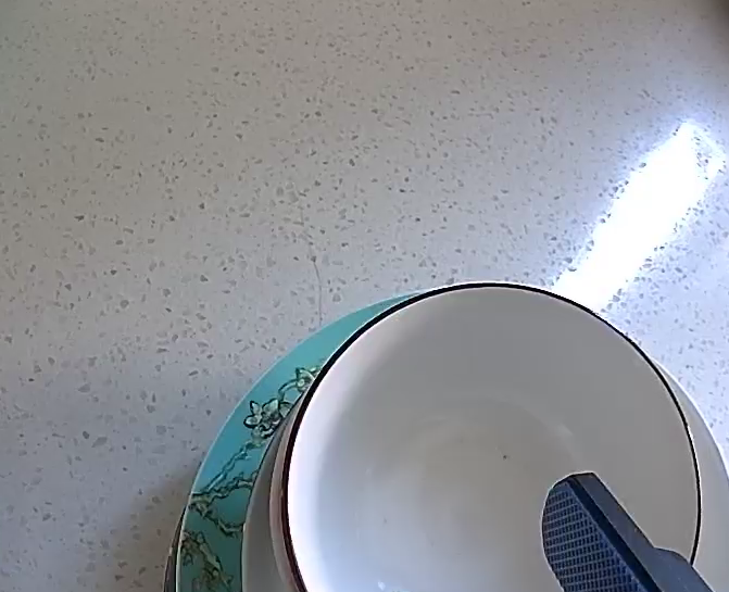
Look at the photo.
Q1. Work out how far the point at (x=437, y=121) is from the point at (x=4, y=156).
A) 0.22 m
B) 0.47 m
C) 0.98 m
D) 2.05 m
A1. A

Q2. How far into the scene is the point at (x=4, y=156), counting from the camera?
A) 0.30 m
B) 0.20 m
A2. A

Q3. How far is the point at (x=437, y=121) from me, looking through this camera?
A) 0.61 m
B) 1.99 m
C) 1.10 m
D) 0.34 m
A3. D

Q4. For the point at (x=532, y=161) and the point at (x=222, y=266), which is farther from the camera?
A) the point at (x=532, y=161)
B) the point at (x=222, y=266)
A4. A

